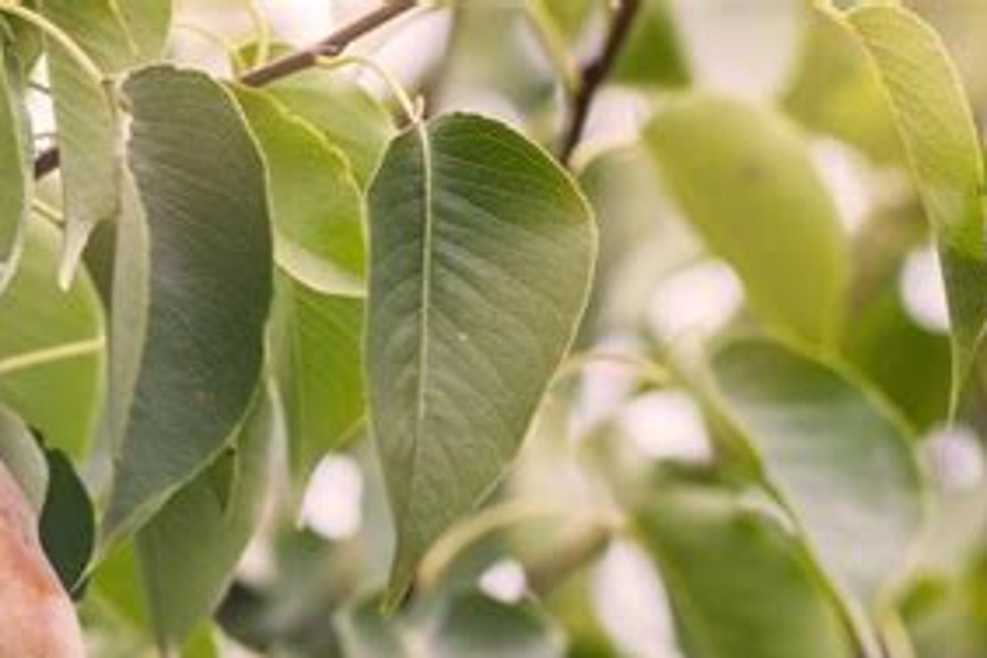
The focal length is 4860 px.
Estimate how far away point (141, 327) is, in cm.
78.5
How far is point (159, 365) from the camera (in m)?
0.805
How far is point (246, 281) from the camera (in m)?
0.811
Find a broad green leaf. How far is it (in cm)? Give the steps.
Position in the image: (463, 313)
Endpoints: (400, 596), (491, 120)
Size in the image = sqrt((491 - 400)^2 + (596 - 120)^2) = 485 px
Actual size: about 8.1 cm
Depth = focal length * actual size / size in the image = 4860 * 8.1 / 485 = 81.2 cm
